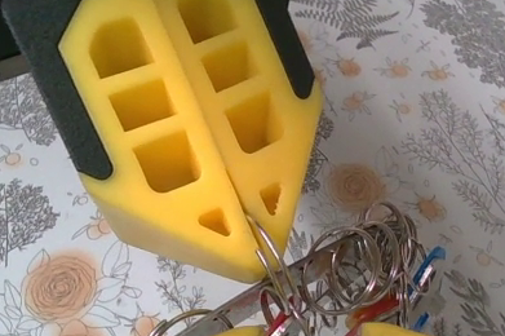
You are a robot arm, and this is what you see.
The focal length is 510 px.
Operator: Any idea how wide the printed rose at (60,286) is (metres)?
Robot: 0.039m
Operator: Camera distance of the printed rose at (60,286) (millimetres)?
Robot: 287mm
